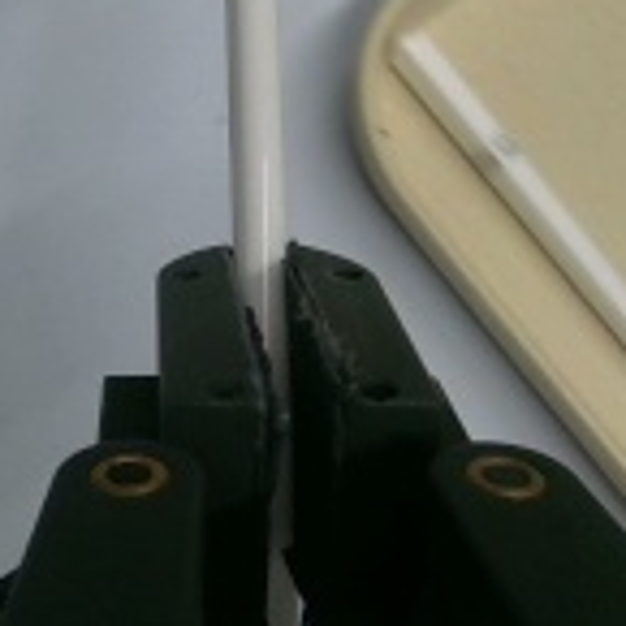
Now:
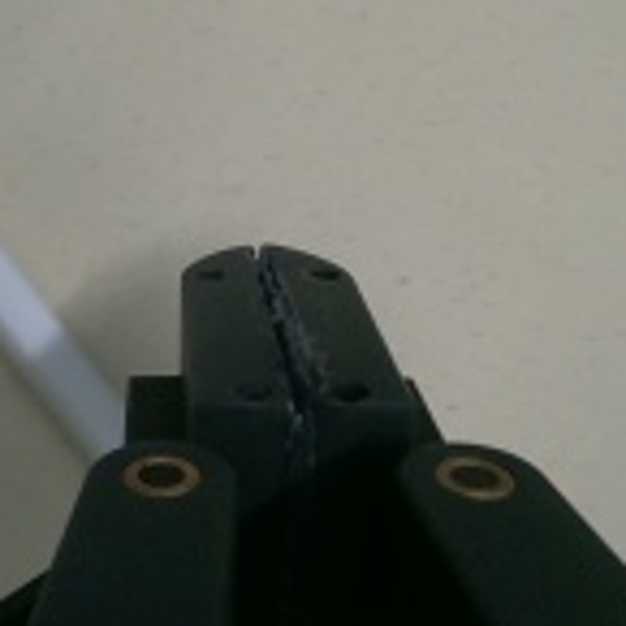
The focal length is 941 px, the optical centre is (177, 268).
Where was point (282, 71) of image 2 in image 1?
out of view
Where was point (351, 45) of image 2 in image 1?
out of view
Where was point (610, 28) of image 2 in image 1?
out of view
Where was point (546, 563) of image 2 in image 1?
on the gripper
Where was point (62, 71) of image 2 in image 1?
out of view
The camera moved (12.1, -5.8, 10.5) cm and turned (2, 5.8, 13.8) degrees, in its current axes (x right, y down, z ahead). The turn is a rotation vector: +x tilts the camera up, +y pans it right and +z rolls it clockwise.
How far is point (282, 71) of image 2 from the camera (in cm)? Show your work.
Same point in image 1: out of view, so can't triangulate
Estimated depth ≈ 13.7 cm
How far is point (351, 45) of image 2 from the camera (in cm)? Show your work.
Same point in image 1: out of view, so can't triangulate
Estimated depth ≈ 14.1 cm
